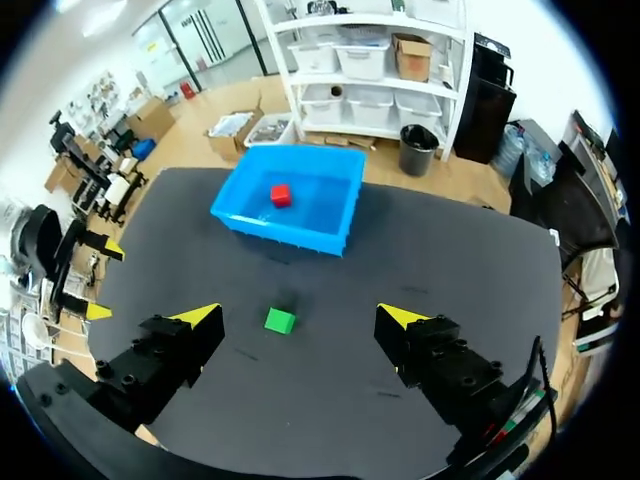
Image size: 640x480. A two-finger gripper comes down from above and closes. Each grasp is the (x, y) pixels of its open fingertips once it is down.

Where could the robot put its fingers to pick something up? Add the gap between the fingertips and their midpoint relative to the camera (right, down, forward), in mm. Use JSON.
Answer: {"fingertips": [[257, 316], [308, 328]], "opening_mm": 79, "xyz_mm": [-36, 128, 283]}

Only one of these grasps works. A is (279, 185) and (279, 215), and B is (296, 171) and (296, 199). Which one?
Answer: A

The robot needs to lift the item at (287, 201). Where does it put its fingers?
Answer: [[270, 201], [297, 196]]

